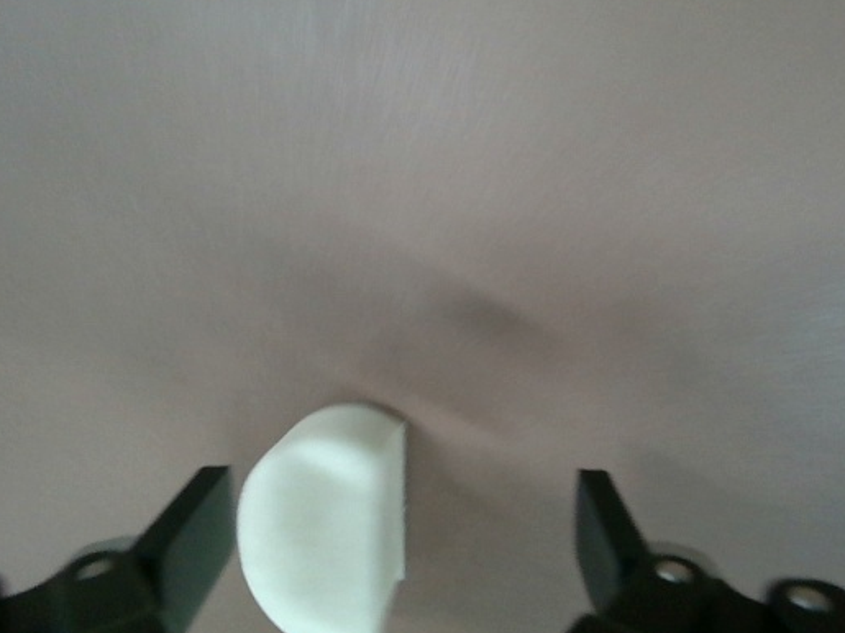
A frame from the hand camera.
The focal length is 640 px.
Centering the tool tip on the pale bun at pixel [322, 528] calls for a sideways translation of 21 millimeters left.
